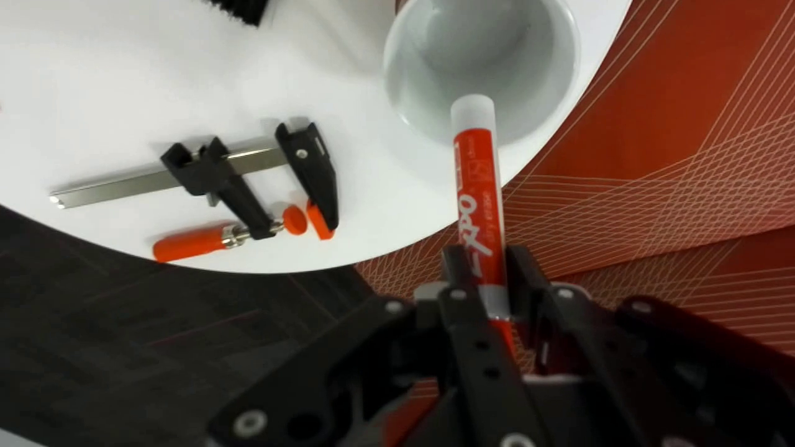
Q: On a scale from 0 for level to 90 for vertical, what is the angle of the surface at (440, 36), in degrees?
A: 3
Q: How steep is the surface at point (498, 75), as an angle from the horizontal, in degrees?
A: 82
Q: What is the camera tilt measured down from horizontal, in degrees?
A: 47
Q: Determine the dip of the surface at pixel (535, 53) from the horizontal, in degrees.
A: 85
